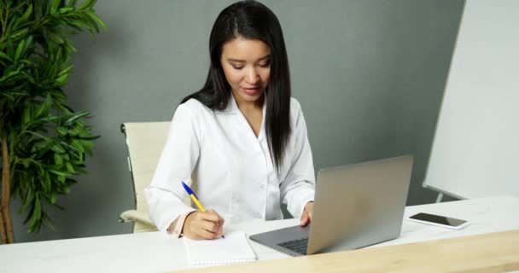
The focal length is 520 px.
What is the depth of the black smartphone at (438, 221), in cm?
171.5
